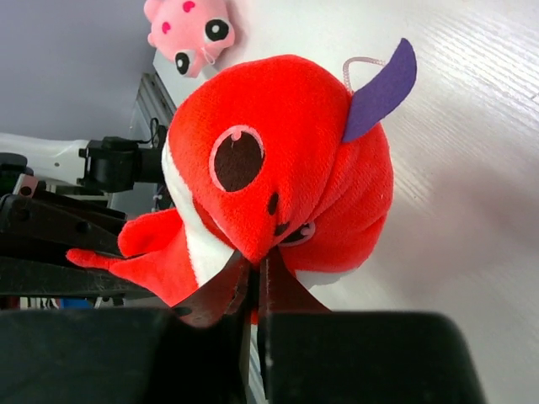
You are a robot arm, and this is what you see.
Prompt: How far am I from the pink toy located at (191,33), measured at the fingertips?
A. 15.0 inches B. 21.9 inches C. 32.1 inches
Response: A. 15.0 inches

